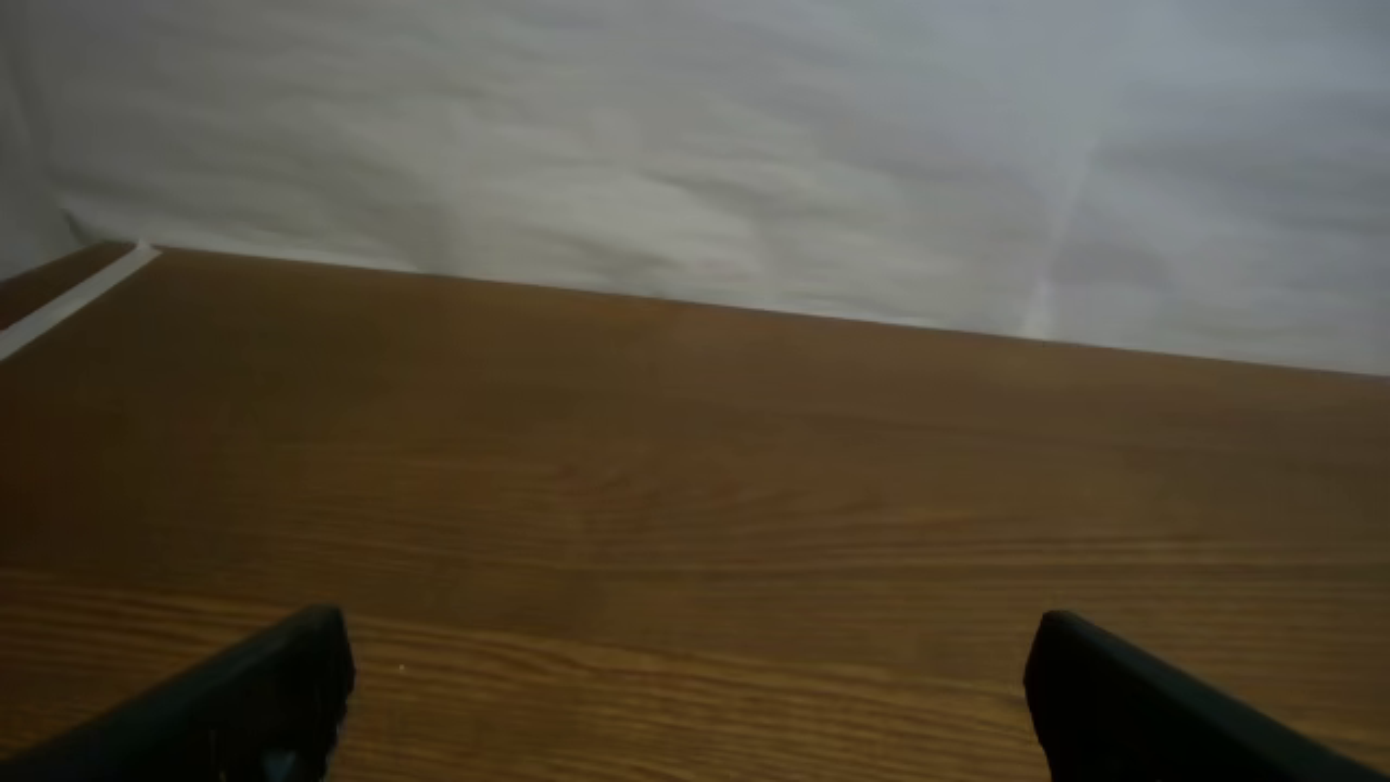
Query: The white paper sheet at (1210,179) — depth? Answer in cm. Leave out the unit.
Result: 55.2
